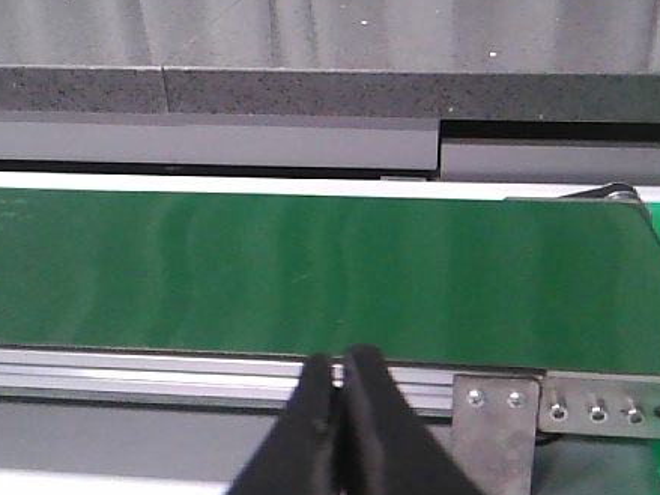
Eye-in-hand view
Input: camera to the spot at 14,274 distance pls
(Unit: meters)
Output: Its depth is about 0.36 meters.
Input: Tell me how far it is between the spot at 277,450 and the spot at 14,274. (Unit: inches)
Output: ~12 inches
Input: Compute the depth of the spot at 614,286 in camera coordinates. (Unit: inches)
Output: Roughly 14 inches from the viewpoint.
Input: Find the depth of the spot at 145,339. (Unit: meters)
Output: 0.32 meters, roughly.
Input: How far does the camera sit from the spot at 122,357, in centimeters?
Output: Approximately 31 centimeters.
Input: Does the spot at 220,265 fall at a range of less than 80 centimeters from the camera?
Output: Yes
